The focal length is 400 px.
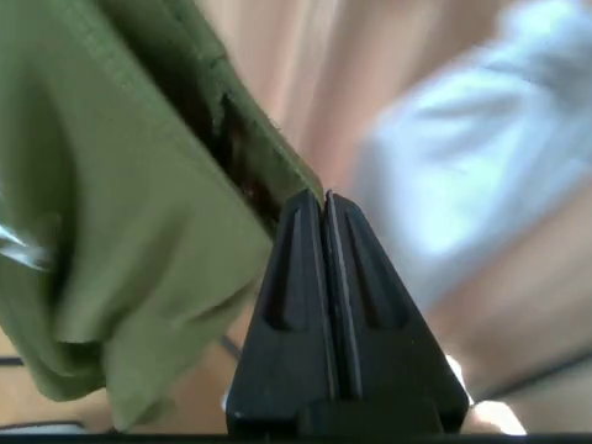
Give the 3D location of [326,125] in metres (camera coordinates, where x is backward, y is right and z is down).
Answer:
(-0.838, 0.062, -0.202)

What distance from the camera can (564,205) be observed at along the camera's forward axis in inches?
26.08

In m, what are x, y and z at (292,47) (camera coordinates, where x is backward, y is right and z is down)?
(-0.773, -0.006, -0.337)

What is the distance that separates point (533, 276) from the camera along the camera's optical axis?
2.572 ft

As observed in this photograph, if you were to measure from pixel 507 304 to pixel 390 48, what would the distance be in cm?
59.0

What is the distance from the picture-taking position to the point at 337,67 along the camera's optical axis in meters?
0.74

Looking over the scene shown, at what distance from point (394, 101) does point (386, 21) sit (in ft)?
0.42

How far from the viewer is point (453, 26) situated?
0.58 metres

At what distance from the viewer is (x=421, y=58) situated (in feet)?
2.09

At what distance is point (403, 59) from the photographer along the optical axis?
659mm

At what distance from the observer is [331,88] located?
771 millimetres

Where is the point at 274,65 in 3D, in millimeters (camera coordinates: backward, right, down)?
(-828, -45, -323)

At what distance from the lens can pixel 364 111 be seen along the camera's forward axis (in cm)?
77.3

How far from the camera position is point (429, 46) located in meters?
0.62

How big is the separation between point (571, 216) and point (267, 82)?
2.064ft
